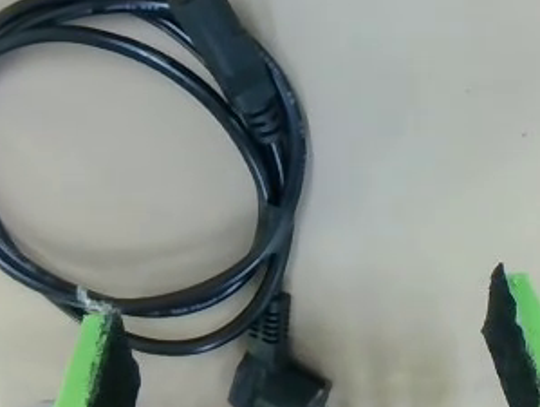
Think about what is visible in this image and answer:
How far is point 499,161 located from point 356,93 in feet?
0.189

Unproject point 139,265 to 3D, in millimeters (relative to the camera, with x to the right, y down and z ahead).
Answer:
(-56, 27, 278)

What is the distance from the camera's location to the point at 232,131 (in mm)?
230

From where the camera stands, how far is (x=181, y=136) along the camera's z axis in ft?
0.822

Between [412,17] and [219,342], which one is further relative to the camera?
[219,342]

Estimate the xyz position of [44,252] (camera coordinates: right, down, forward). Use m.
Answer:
(-0.103, 0.023, 0.288)

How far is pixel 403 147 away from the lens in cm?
23.3

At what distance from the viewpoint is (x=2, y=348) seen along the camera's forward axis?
1.050 ft

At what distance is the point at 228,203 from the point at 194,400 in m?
0.106

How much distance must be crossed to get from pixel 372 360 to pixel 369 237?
5.8 centimetres

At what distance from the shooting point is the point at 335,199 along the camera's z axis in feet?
0.809

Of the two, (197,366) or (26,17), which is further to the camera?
(197,366)

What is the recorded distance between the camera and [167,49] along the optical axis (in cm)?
23.7

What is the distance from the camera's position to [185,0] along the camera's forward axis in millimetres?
198

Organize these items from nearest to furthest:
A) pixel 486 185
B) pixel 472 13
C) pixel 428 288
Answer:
pixel 472 13 → pixel 486 185 → pixel 428 288

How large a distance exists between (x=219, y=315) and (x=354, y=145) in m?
0.096

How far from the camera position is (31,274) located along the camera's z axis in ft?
0.906

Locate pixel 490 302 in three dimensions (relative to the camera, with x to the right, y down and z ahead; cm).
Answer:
(4.9, 2.3, 14.2)

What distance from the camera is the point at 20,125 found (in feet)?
0.871

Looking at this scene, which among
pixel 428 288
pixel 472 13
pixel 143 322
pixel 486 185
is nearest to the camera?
pixel 472 13

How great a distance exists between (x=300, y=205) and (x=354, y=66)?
0.190 feet

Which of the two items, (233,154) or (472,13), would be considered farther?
(233,154)

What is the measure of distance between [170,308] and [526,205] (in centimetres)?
14.5
